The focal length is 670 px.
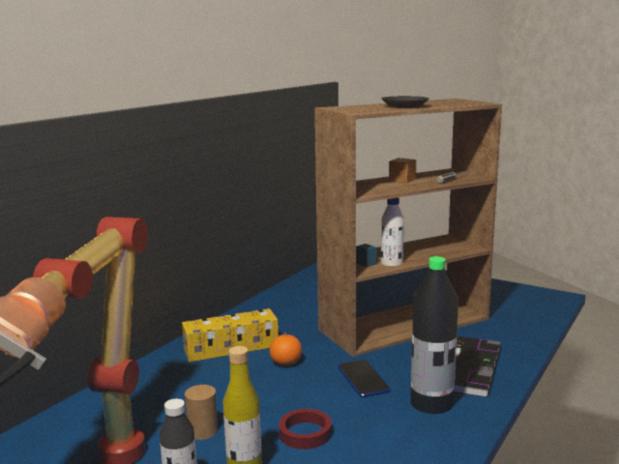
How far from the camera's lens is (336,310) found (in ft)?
5.309

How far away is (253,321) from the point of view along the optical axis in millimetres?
1610

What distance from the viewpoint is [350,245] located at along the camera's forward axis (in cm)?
150.6

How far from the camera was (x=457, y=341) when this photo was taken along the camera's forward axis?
1.595 meters

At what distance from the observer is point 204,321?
1617 millimetres

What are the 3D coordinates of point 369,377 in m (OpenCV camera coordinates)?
(0.132, 0.317, 1.463)

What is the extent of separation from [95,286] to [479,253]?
35.96 inches

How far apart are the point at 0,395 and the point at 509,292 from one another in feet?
4.361

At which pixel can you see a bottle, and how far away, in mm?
[242, 413], 1114 mm

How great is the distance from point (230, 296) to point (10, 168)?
747 millimetres

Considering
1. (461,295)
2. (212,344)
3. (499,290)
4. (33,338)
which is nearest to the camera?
(33,338)

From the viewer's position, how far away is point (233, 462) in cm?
114.5

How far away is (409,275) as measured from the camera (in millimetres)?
2089

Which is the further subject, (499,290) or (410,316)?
(499,290)

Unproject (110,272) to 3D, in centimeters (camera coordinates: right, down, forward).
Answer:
(-34.0, 6.9, 117.5)

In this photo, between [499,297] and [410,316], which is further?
[499,297]

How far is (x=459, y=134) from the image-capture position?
173.9 cm

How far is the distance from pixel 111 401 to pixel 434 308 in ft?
1.975
